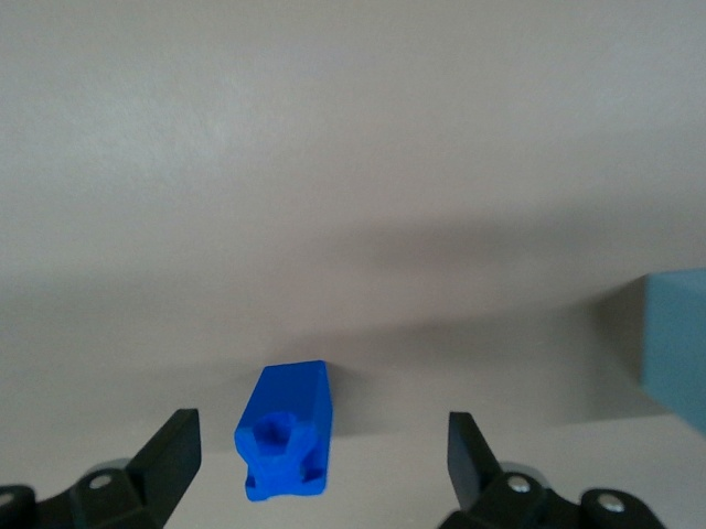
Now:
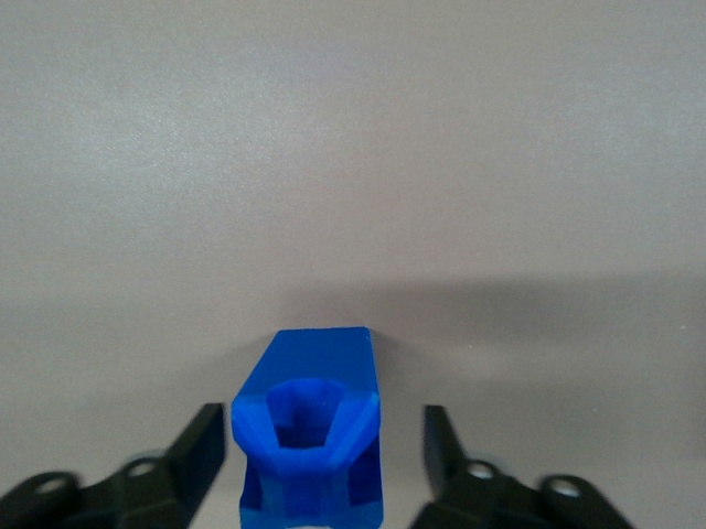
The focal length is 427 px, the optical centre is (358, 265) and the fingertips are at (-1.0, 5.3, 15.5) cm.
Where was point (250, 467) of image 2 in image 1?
[248, 465]
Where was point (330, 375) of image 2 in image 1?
[292, 409]
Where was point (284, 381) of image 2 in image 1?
[264, 415]
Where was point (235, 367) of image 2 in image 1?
[236, 392]
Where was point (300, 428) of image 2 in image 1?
[274, 439]
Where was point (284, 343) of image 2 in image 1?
[267, 379]
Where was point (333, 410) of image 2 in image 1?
[293, 431]
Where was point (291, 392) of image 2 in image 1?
[268, 421]
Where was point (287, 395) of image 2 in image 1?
[266, 423]
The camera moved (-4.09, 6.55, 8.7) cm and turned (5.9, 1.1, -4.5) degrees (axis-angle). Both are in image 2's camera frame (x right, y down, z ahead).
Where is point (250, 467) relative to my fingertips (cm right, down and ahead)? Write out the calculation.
In image 1: (248, 465)
Lens distortion: small
With the camera's turn undone = (248, 465) rotated by (-5.9, -1.1, 4.5) degrees = (215, 512)
Disparity in y = 512 - 467 = 45 px
Pixels from centre = 512 - 265 = 247 px
Depth = (focal length * move down - pixels from centre * move ahead) / disparity = (427 * 6.55 - 247 * 8.7) / 45 = (2796.85 - 2148.9) / 45 = 647.95 / 45 = 14.4 cm
Right of the camera = (x - centre x) * depth / focal length = (250 - 358) * 14.4 / 427 = -3.6 cm
Down from the camera = (y - centre y) * depth / focal length = (467 - 265) * 14.4 / 427 = 6.8 cm
Offset = (right, down, depth) - fingertips = (-3.6, 6.8, 14.4) - (-1.0, 5.3, 15.5) = (-2.6, 1.5, -1.1) cm
If I closed now, would that point be between the fingertips? maybe
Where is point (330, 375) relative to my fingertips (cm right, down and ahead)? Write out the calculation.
In image 1: (292, 409)
Lens distortion: small
With the camera's turn undone = (292, 409) rotated by (-5.9, -1.1, 4.5) degrees = (267, 454)
Disparity in y = 454 - 375 = 79 px
Pixels from centre = 454 - 265 = 189 px
Depth = (focal length * move down - pixels from centre * move ahead) / disparity = (427 * 6.55 - 189 * 8.7) / 79 = (2796.85 - 1644.3) / 79 = 1152.55 / 79 = 14.6 cm
Right of the camera = (x - centre x) * depth / focal length = (330 - 358) * 14.6 / 427 = -1.0 cm
Down from the camera = (y - centre y) * depth / focal length = (375 - 265) * 14.6 / 427 = 3.8 cm
Offset = (right, down, depth) - fingertips = (-1.0, 3.8, 14.6) - (-1.0, 5.3, 15.5) = (0.0, -1.5, -0.9) cm
If I closed now, would that point be between the fingertips? maybe
